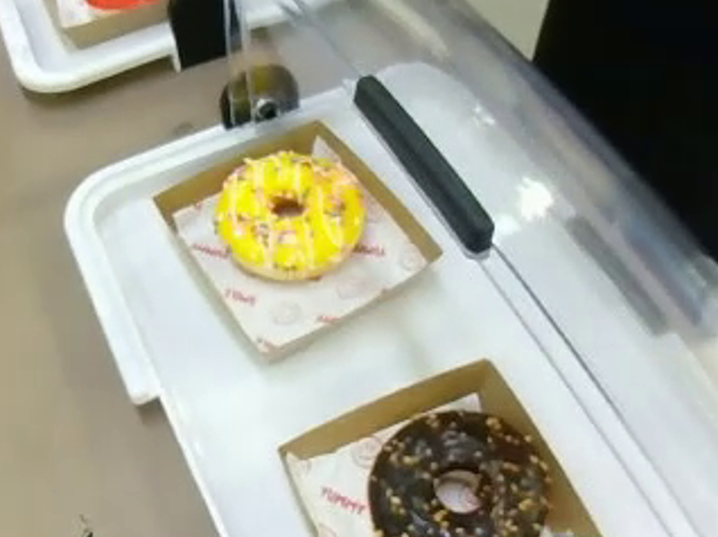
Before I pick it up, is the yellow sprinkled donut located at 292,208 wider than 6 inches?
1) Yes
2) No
2)

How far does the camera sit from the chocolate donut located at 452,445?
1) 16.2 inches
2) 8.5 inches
1)

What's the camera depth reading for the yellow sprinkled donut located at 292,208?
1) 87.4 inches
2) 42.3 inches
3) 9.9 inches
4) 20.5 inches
4)

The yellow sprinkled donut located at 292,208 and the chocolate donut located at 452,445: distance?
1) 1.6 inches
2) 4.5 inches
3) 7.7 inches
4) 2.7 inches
3)

